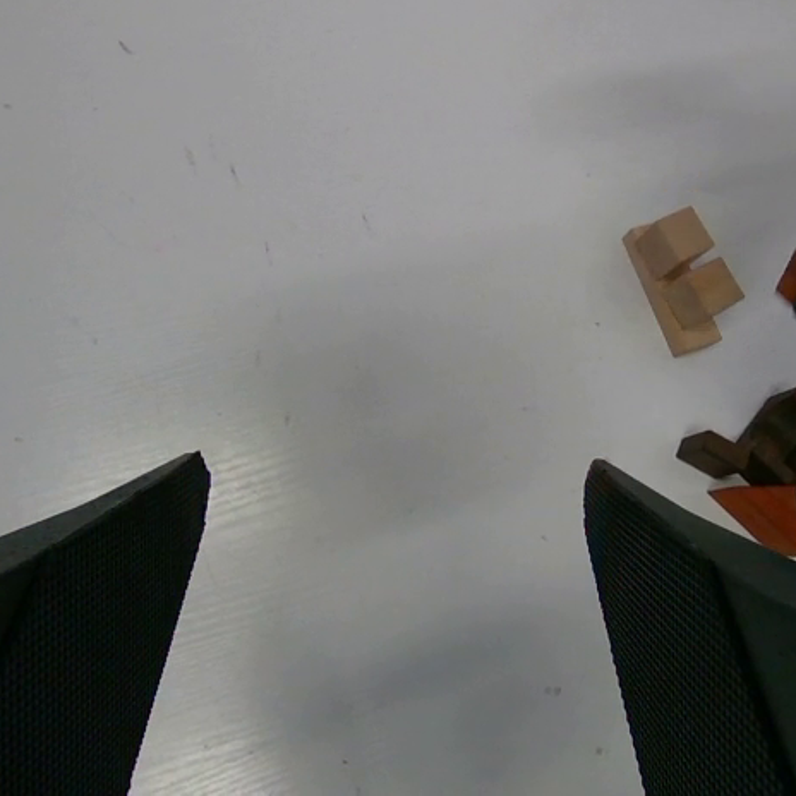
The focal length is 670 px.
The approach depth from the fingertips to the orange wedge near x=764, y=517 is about 114 millimeters.
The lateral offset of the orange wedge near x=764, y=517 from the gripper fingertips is 210 millimeters right.
